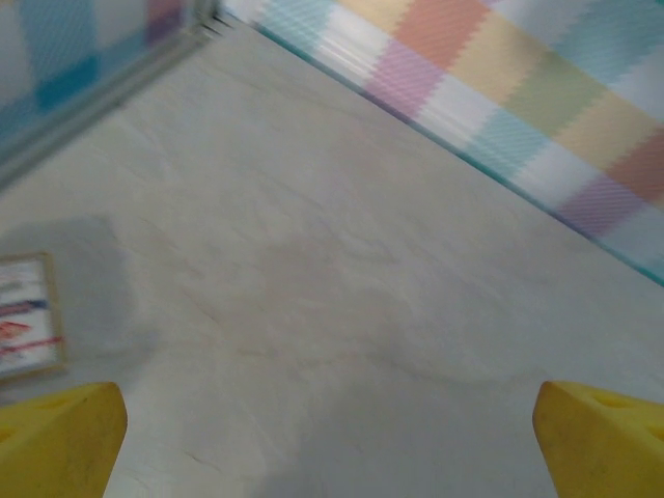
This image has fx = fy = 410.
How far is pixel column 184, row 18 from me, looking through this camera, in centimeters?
around 56.4 centimeters
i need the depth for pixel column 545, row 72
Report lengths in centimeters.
around 50.5 centimeters
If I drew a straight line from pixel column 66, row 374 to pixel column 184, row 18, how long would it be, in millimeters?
around 502 millimeters
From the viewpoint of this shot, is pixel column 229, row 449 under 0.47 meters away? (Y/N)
Y
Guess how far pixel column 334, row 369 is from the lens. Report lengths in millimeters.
around 349 millimeters
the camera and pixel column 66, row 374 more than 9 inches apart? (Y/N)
Y
